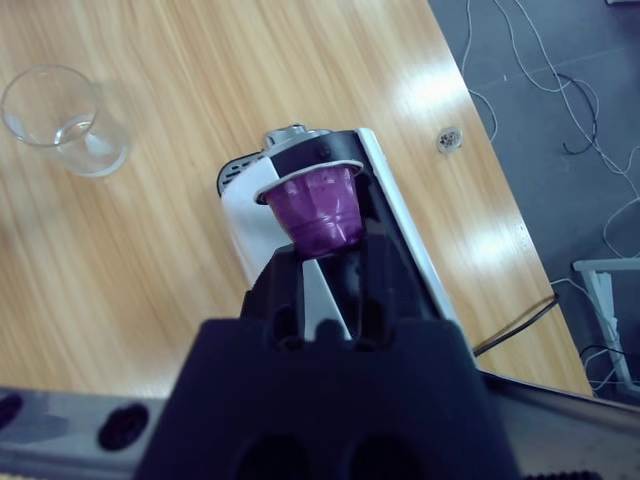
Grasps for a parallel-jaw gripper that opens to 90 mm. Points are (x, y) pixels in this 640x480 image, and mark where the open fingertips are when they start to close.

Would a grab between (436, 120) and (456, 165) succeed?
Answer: Yes

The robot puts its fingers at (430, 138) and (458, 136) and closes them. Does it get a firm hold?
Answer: Yes

